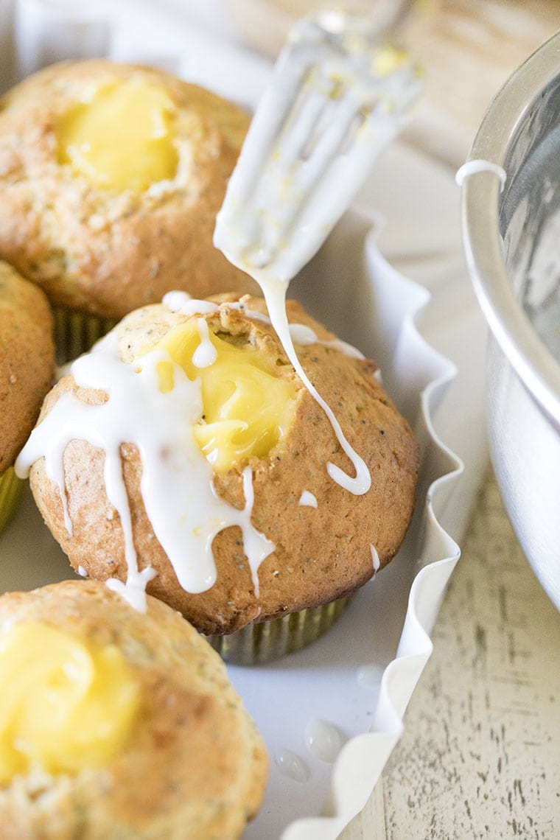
Judging from the image, how far is the drop of glaze at (204, 347) from the metal fork at (312, 143)? 5.1 cm.
need width of the metal fork at (312, 143) 2.5 cm.
Verify: width of the muffin at (222, 467) > 4 cm? (Y/N) Y.
The green muffin liner at (278, 635) and the muffin at (222, 467): distance? 4.9 cm.
I need the length of the lemon curd filling at (229, 394). 3.4 cm.
